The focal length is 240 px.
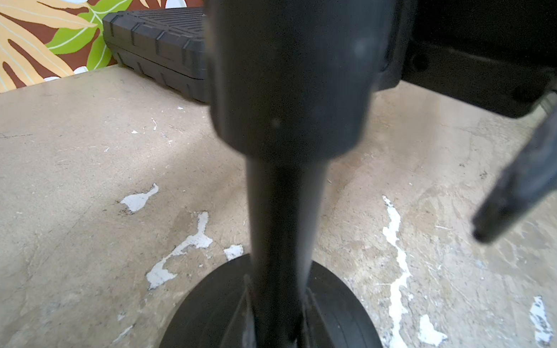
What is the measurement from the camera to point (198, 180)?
0.224 meters

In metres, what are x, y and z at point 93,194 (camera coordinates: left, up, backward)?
(0.158, -0.016, -0.205)

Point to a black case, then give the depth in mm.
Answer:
(158, 46), 326 mm

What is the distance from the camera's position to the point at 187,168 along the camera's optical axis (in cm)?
23.6

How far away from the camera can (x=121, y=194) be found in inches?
8.11

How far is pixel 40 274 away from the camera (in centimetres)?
15.2

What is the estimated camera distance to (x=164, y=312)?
14.1 centimetres

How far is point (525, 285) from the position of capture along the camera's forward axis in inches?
6.58

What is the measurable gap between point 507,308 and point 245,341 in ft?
0.597

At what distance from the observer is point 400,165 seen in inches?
10.28

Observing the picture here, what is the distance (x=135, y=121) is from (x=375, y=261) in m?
0.299

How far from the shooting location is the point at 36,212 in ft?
0.615

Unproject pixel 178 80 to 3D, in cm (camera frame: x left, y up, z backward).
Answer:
(14.0, 12.3, -33.2)

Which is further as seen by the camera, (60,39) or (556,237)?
(60,39)

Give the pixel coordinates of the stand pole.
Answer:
[285, 216]

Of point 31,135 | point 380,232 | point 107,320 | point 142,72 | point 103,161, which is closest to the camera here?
point 107,320

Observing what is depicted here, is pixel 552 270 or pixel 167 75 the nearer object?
pixel 552 270

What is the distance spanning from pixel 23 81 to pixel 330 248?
1.731ft

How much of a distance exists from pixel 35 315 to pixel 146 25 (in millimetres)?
353
